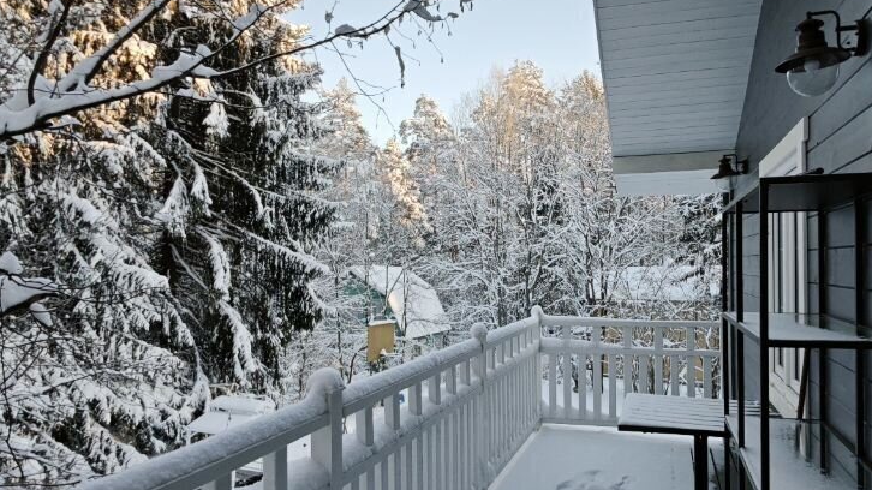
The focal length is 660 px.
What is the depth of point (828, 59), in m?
1.921
